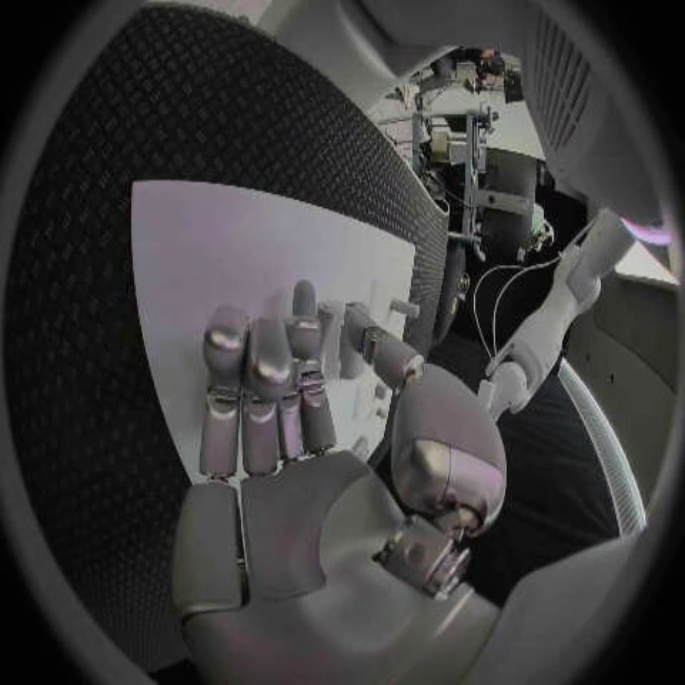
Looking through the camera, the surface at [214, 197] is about 0.084 meters away.
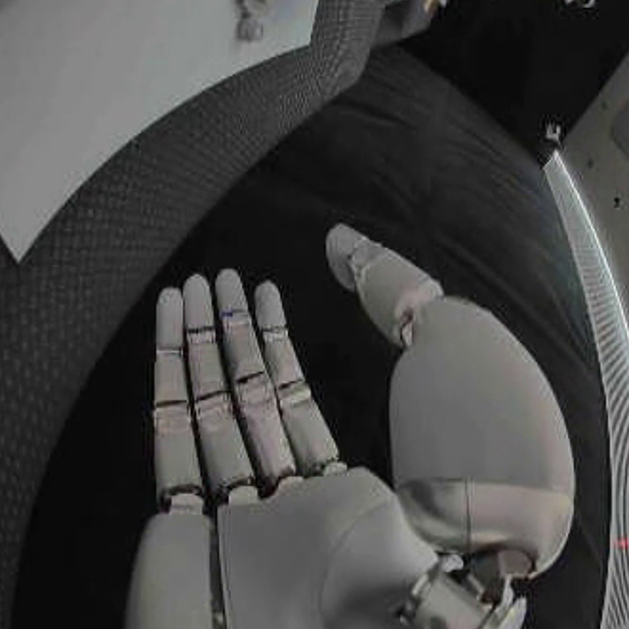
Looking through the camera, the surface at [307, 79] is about 0.365 meters away.
